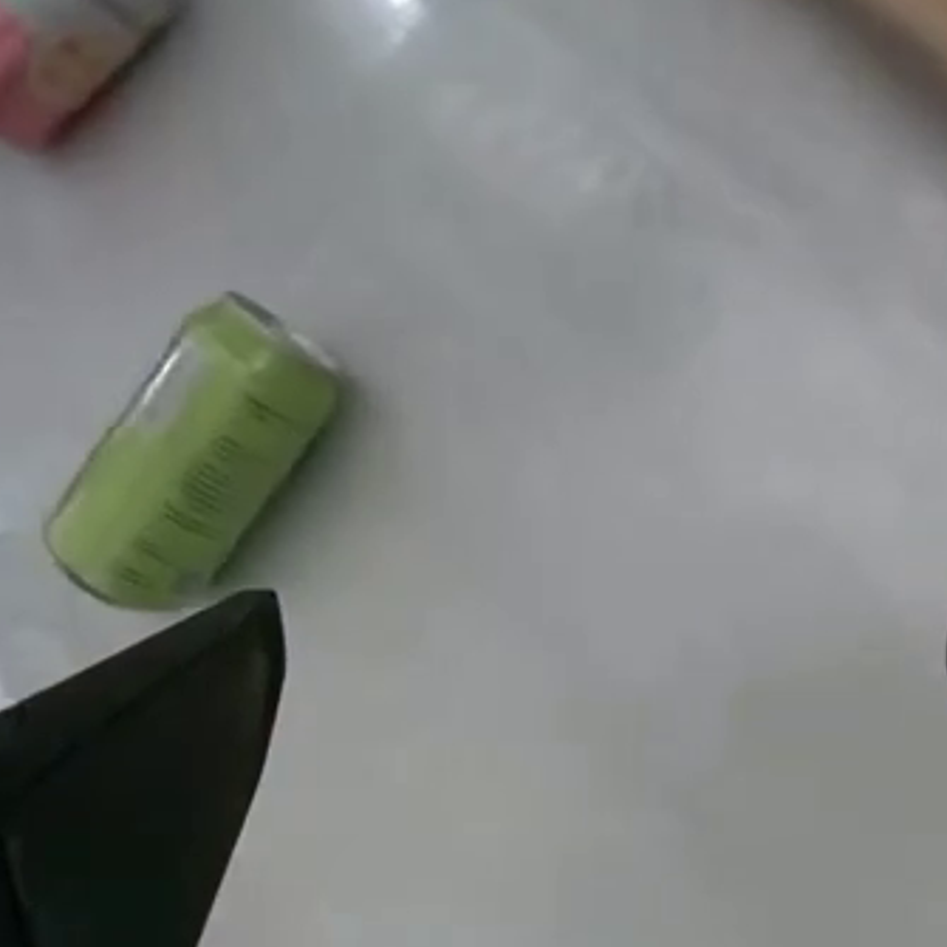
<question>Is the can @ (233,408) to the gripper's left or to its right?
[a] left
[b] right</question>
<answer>a</answer>
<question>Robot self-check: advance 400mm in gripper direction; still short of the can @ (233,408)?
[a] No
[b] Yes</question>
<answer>a</answer>
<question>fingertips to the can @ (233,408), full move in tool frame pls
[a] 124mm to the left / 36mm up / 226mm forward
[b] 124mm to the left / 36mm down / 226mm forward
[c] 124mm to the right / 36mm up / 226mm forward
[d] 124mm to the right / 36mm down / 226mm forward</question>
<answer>b</answer>
